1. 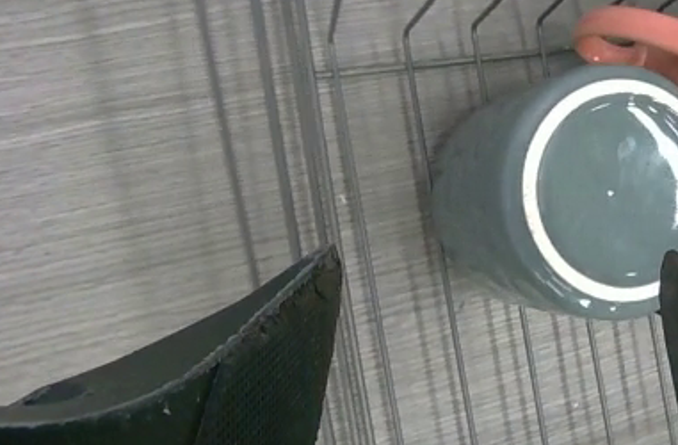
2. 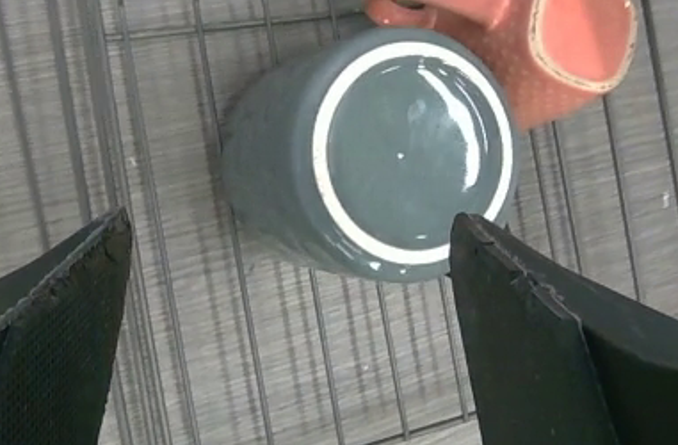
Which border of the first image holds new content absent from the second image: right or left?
left
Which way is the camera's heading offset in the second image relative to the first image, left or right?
right
